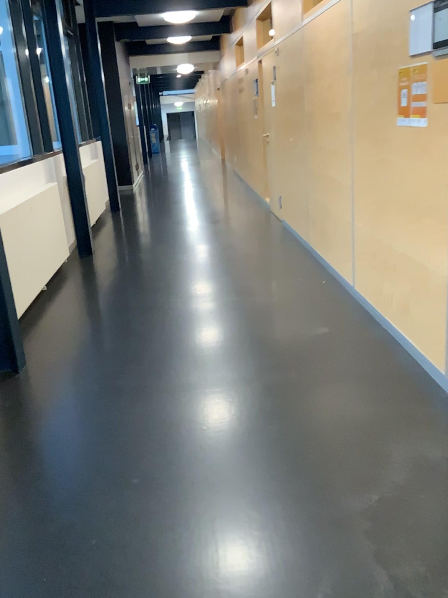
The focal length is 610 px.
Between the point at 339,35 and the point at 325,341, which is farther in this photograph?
the point at 339,35

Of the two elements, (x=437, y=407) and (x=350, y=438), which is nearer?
(x=350, y=438)

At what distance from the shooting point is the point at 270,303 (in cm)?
448

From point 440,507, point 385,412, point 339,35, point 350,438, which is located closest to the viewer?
point 440,507

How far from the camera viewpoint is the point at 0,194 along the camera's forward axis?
14.5 feet

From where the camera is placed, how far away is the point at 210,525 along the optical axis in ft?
7.09

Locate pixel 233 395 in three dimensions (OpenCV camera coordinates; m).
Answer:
(0.05, 0.50, 3.13)

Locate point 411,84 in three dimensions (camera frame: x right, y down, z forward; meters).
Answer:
(0.94, -1.07, 3.05)

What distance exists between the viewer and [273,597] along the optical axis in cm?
182

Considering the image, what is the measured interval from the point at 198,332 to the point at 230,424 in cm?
124

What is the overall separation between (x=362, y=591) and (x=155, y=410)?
1.46m

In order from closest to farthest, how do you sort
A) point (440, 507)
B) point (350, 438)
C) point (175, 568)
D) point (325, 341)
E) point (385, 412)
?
point (175, 568), point (440, 507), point (350, 438), point (385, 412), point (325, 341)

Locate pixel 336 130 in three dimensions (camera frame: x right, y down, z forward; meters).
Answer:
(0.84, -1.26, 4.58)

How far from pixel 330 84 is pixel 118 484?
345 cm

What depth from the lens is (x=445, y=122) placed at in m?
2.72

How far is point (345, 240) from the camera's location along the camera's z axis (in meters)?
4.66

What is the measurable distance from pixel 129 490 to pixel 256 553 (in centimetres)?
62

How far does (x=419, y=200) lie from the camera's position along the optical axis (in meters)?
3.12

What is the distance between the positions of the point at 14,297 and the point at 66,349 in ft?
2.51

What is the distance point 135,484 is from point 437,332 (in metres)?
1.65

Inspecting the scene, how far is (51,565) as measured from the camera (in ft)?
6.62

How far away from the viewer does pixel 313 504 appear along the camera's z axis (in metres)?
2.23

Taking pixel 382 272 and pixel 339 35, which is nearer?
pixel 382 272
